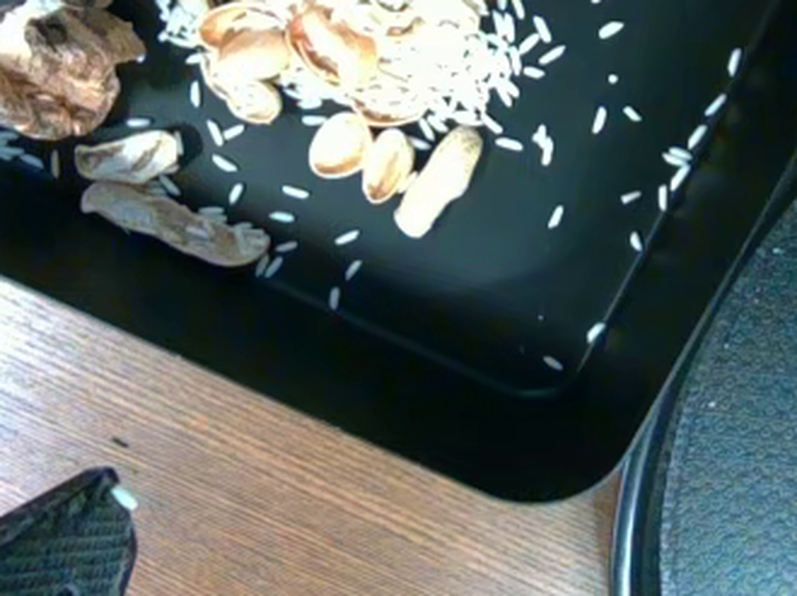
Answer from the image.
After a 8cm push forward along its pointing axis, is the end effector still shy of the black tray near <416, 365>? (Y/N)
Y
Which way should I jog the tool to line it up with the black tray near <416, 365>, left or right?
left
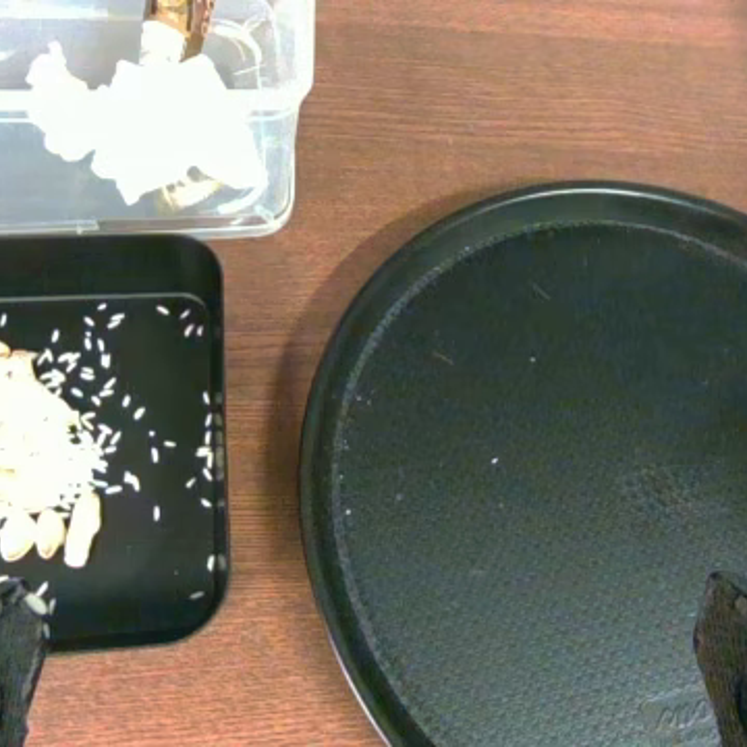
After a 20cm push forward along its pointing axis, is the end effector still shy of the black tray near <34, 283>? (Y/N)
Y
Which way should I jog the tool to line it up with the black tray near <34, 283>, left or right?
left
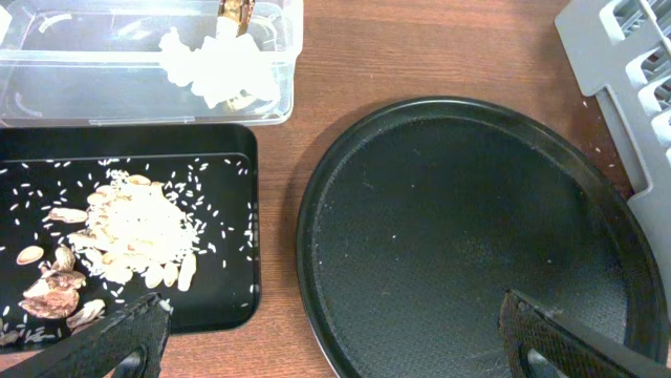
After a 30cm push forward along its pointing axis, is the end effector still shy of the black tray near <217, 305>? (Y/N)
N
Which way should I jog the tool to line it up with the black tray near <217, 305>, left or right?
left
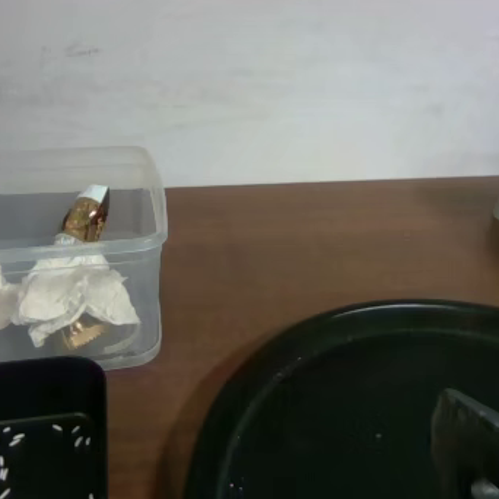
After a 20cm push forward along its pointing axis, is the end effector still shy of the black tray near <314, 439>? (Y/N)
N
Which way should I jog the tool to line it up with the black tray near <314, 439>, left or right?
right
